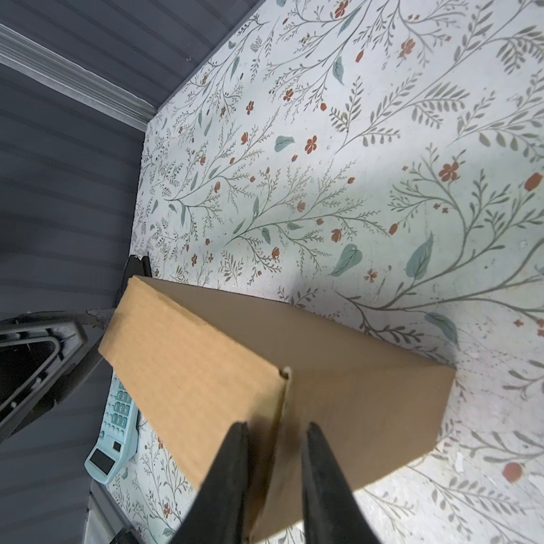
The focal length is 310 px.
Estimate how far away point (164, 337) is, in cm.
14.6
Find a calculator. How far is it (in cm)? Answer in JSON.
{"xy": [115, 448], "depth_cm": 48.5}
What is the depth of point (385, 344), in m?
0.20
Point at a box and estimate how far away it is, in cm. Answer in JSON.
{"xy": [217, 357], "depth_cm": 11.4}
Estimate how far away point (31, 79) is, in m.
0.60
